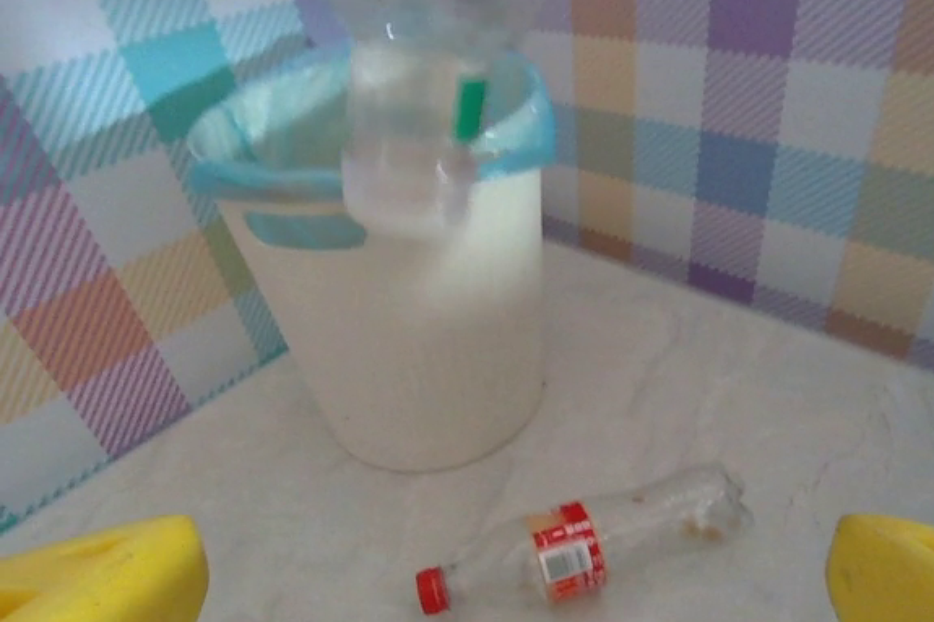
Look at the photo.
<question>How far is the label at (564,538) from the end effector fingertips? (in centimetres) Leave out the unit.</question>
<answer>36.4</answer>
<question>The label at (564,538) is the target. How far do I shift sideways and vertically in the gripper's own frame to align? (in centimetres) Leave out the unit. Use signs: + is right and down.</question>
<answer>[3.7, 25.8]</answer>
